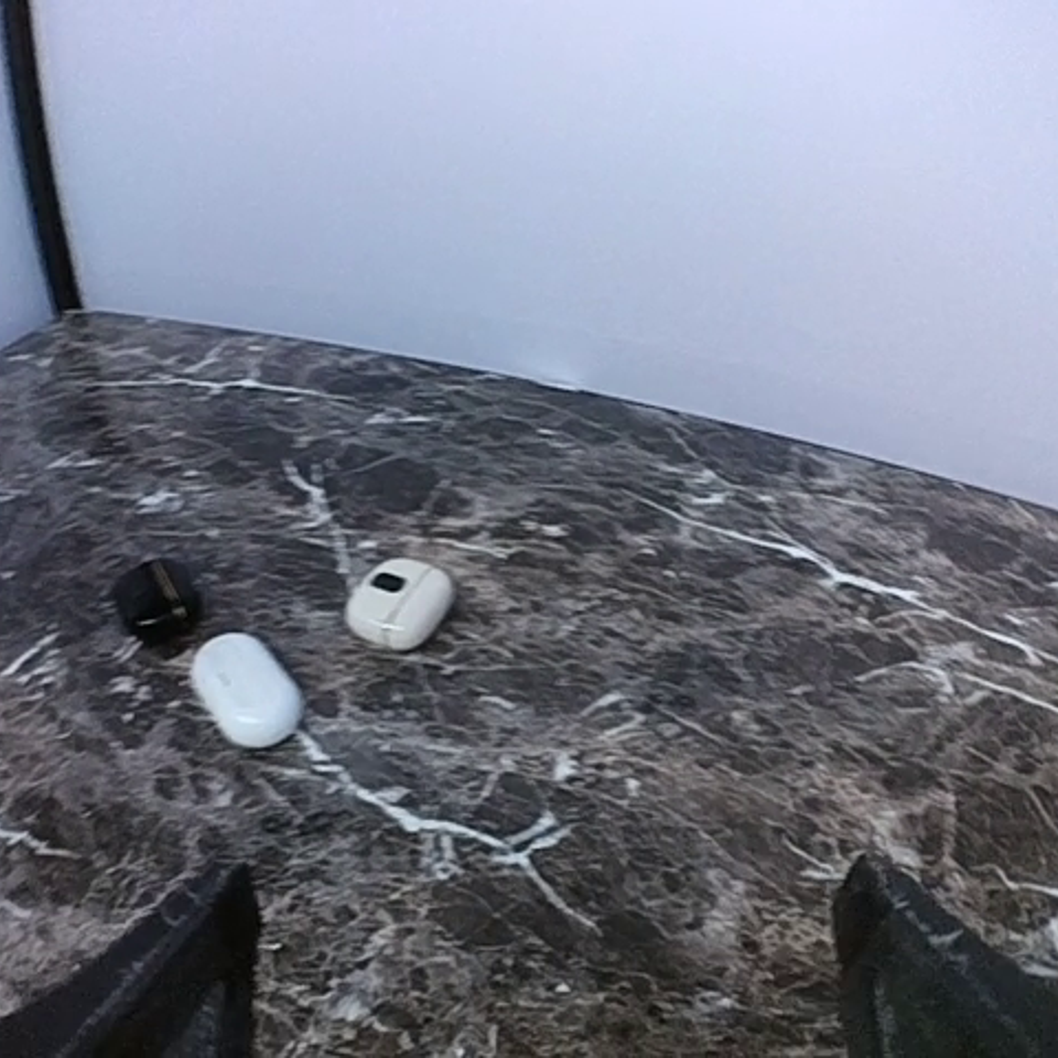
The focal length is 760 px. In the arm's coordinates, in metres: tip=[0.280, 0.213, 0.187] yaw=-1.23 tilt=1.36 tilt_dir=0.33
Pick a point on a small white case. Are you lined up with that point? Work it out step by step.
Small white case: at (397, 607)
Where the gripper would land if lowered straight down: below the image
Error right in the image ≈ -0.063 m
Error up in the image ≈ 0.221 m
Image right, in the arm's axes = (cos(yaw), sin(yaw)) = (cos(-1.23), sin(-1.23)) = (0.334, -0.942)
Image up, in the arm's axes = (-sin(yaw), cos(yaw)) = (0.942, 0.334)
Move = error right × image right + error up × image up = -0.063 × (0.334, -0.942) + 0.221 × (0.942, 0.334) = (0.187, 0.133) m
Goal = tip + move = (0.280, 0.213) + (0.187, 0.133) = (0.467, 0.346) m
Distance to move = √(0.187² + 0.133²) = 0.229 m
Lined up (within 0.02 m)? 0.229 ≥ 0.02, so no
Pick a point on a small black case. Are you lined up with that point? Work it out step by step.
Small black case: at (157, 596)
Where the gripper would land if lowered straight down: below the image
Error right in the image ≈ -0.193 m
Error up in the image ≈ 0.219 m
Image right, in the arm's axes = (cos(yaw), sin(yaw)) = (cos(-1.23), sin(-1.23)) = (0.334, -0.942)
Image up, in the arm's axes = (-sin(yaw), cos(yaw)) = (0.942, 0.334)
Move = error right × image right + error up × image up = -0.193 × (0.334, -0.942) + 0.219 × (0.942, 0.334) = (0.142, 0.255) m
Goal = tip + move = (0.280, 0.213) + (0.142, 0.255) = (0.422, 0.468) m
Distance to move = √(0.142² + 0.255²) = 0.292 m
Lined up (within 0.02 m)? 0.292 ≥ 0.02, so no
